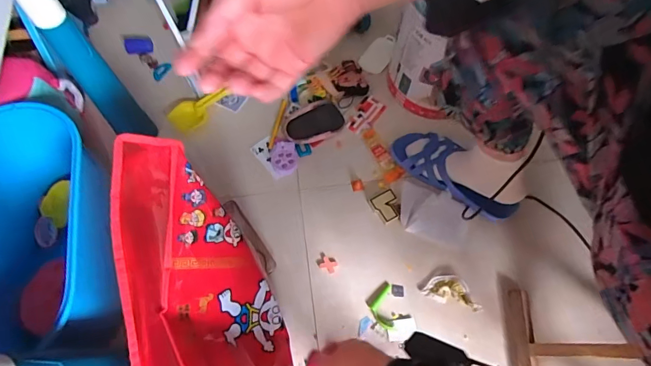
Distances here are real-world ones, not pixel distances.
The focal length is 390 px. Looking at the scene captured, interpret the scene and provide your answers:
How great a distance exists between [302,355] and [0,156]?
591 millimetres

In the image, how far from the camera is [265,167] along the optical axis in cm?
79.7

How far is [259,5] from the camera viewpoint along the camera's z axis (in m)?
0.264

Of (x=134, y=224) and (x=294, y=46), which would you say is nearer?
(x=294, y=46)

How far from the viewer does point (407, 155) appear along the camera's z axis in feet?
2.588

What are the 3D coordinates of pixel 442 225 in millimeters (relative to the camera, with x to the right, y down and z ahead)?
(226, 82, 749)

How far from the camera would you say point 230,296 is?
0.555 meters

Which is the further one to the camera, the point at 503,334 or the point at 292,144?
the point at 292,144

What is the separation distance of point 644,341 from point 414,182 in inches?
19.40

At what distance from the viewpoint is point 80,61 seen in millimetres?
590

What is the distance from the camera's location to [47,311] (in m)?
0.608

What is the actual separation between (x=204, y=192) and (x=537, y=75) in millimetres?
421

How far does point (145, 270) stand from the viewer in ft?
1.546

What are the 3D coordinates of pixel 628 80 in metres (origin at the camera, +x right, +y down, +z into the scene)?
(0.267, -0.091, 0.341)

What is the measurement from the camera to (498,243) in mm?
735

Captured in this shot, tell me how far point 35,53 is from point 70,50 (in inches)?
9.45

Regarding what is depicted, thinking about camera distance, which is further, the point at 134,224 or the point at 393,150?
the point at 393,150

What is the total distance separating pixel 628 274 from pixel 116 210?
52.2 cm

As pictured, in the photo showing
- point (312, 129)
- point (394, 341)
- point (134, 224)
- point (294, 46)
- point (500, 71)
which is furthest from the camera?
point (312, 129)

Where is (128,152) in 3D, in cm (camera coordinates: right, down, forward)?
(-24.9, -3.9, 49.0)

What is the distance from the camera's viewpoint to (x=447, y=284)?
0.693 metres

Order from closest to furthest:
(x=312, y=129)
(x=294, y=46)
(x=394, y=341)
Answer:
(x=294, y=46), (x=394, y=341), (x=312, y=129)

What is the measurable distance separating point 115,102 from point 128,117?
49 mm
